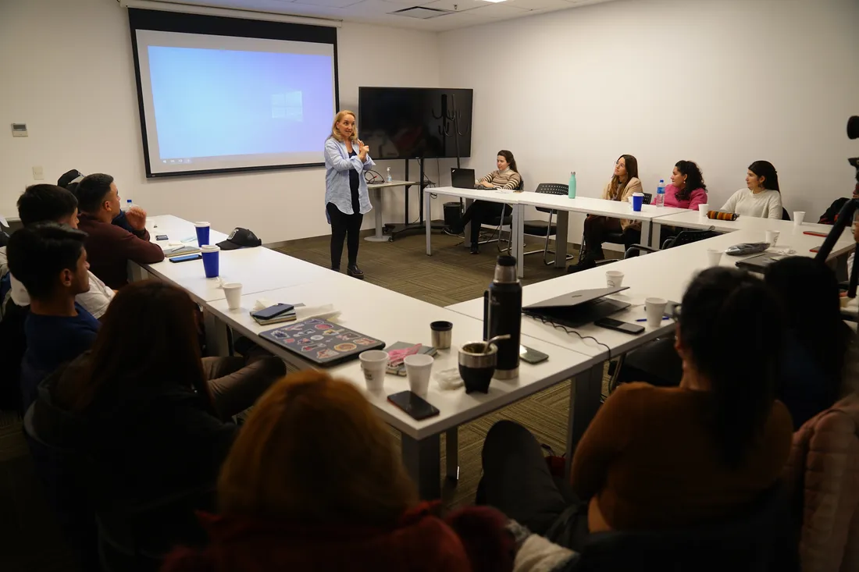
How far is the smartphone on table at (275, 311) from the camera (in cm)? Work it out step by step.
Endpoints: (253, 317), (293, 305)
Real size ≈ 15.1 cm
Size in the image = √((293 − 253)² + (317 − 305)²) = 42 px
Focal length ≈ 600 px
Distance = focal length × real size / size in the image = 600 × 15.1 / 42 = 215.7 cm
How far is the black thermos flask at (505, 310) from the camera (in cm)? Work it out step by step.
Endpoints: (504, 255), (501, 379)
Real size ≈ 33.4 cm
Size in the image = √((504 − 501)² + (379 − 255)²) = 124 px
Distance = focal length × real size / size in the image = 600 × 33.4 / 124 = 161.6 cm
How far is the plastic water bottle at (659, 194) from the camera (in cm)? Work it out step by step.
Endpoints: (662, 178), (658, 206)
Real size ≈ 23.1 cm
Size in the image = √((662 − 658)² + (206 − 178)²) = 28 px
Distance = focal length × real size / size in the image = 600 × 23.1 / 28 = 495.0 cm
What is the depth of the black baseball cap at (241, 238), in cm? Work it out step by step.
Endpoints: (216, 244), (261, 239)
Real size ≈ 26.1 cm
Size in the image = √((261 − 216)² + (244 − 239)²) = 45 px
Distance = focal length × real size / size in the image = 600 × 26.1 / 45 = 348.0 cm
